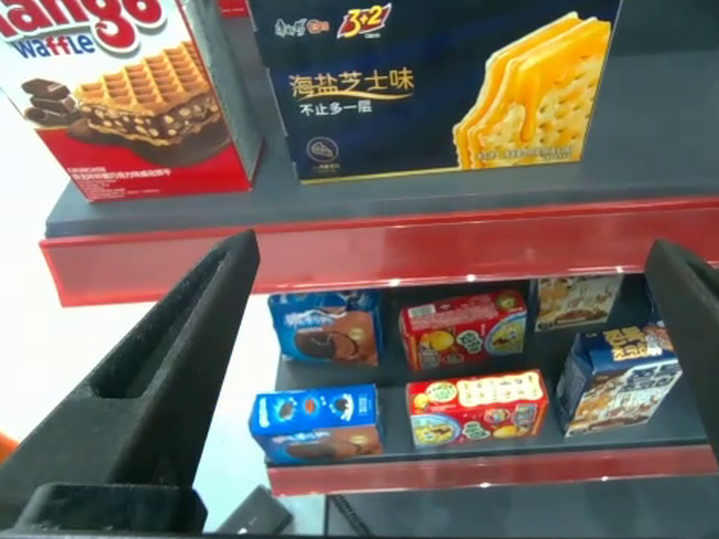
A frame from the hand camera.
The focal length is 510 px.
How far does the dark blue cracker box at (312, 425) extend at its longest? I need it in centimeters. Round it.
About 12 cm
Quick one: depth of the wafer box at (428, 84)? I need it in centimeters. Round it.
About 23 cm
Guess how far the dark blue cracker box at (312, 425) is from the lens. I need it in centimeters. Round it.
About 49 cm
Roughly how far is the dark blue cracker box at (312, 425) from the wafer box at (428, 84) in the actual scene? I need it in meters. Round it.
About 0.36 m
